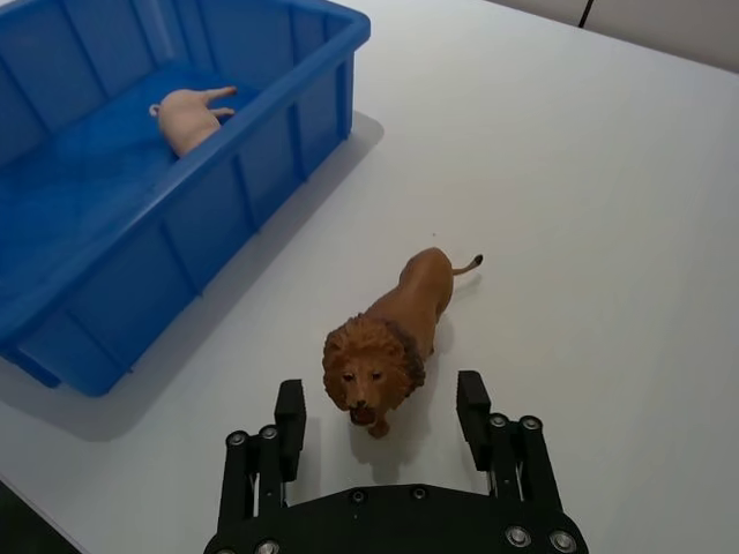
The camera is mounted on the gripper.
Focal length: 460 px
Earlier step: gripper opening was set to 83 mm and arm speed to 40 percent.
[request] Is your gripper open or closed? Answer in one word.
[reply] Open
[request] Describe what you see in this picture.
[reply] A toy lion stands on a white table in front of a black gripper, beside a blue plastic bin with a toy pig lying in it.
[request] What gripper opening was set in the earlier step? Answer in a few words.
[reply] 83 mm
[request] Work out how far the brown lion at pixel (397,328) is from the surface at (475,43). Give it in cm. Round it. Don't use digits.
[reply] thirty-three centimetres
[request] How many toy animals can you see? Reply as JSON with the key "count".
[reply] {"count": 2}
